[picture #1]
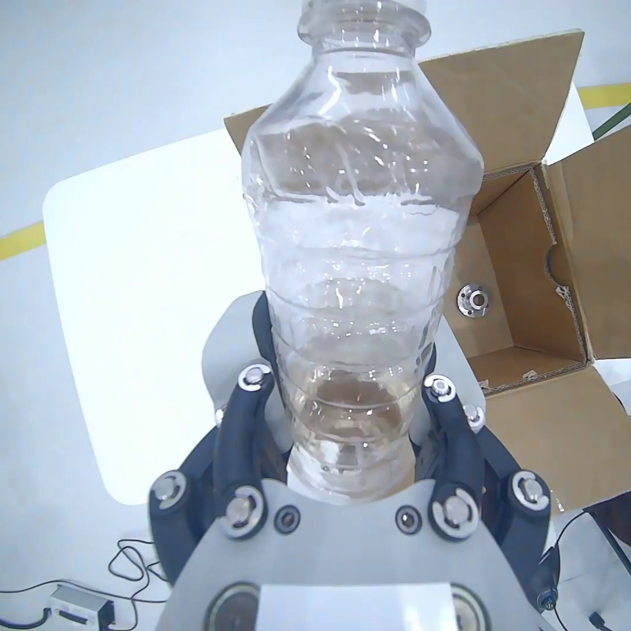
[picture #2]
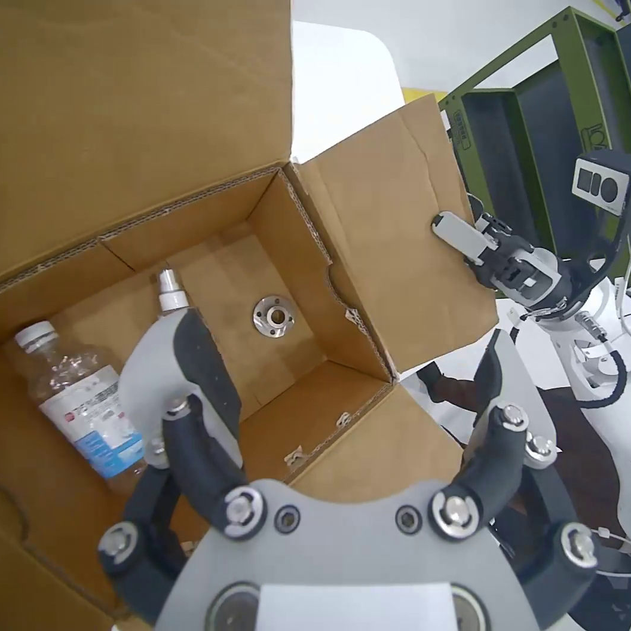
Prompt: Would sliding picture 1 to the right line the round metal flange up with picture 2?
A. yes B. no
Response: B

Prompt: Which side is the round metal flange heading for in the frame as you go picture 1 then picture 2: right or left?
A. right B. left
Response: B

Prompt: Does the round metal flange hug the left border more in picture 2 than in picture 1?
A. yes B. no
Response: A

